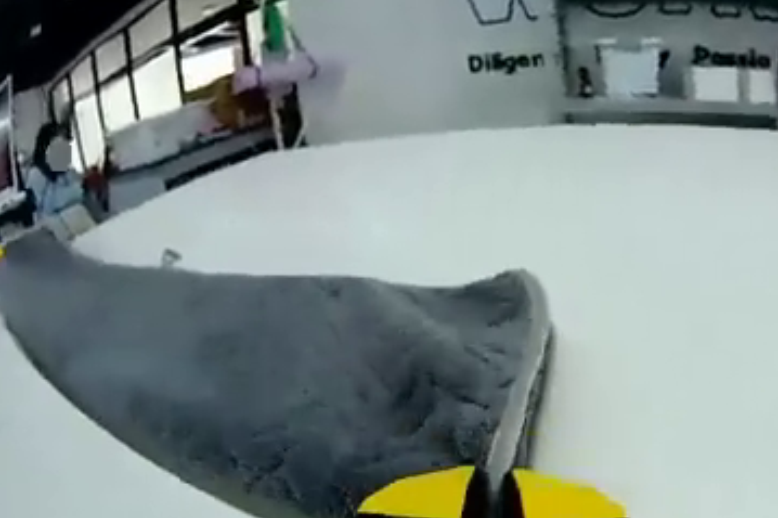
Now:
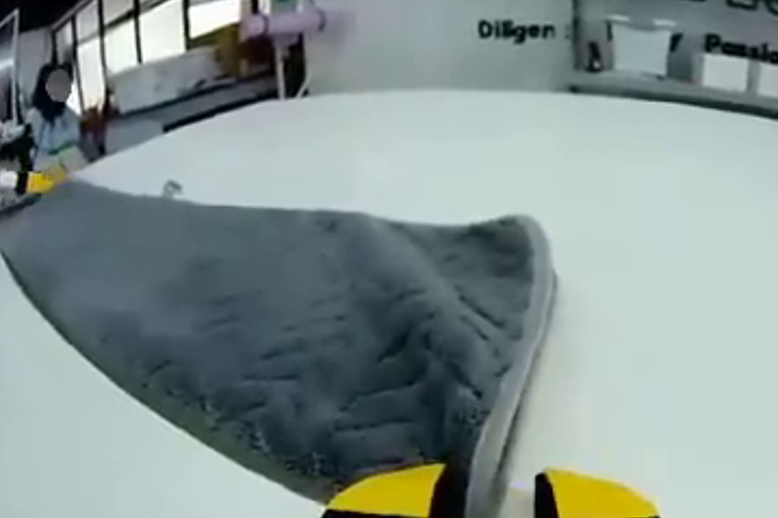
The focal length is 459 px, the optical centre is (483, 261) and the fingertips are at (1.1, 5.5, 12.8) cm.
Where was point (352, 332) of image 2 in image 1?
[364, 385]
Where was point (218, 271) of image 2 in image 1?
[227, 337]
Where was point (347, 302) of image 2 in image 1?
[357, 359]
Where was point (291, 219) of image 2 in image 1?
[295, 286]
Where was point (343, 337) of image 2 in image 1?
[356, 389]
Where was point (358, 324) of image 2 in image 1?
[369, 377]
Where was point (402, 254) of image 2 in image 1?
[405, 313]
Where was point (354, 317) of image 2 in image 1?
[364, 372]
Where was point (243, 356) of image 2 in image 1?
[261, 413]
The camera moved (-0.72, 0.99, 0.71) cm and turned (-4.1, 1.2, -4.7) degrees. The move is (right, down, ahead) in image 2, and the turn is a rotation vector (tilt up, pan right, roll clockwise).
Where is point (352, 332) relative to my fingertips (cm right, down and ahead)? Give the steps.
In image 1: (364, 385)
Lens distortion: too large to triangulate
Depth by eye ~ 17.0 cm
Right of the camera ~ -5.0 cm
Down from the camera ~ 2.8 cm
From the fingertips = (right, down, depth) - fingertips = (-5.0, 2.8, 17.0) - (1.1, 5.5, 12.8) = (-6.1, -2.7, 4.2) cm
If I closed now, would that point be between the fingertips? no
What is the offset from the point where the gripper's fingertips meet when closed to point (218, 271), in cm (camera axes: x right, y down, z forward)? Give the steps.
In image 1: (227, 337)
Lens distortion: too large to triangulate
Depth by eye ~ 21.6 cm
Right of the camera ~ -14.2 cm
Down from the camera ~ 0.5 cm
From the fingertips = (right, down, depth) - fingertips = (-14.2, 0.5, 21.6) - (1.1, 5.5, 12.8) = (-15.3, -5.0, 8.8) cm
If I closed now, would that point be between the fingertips? no
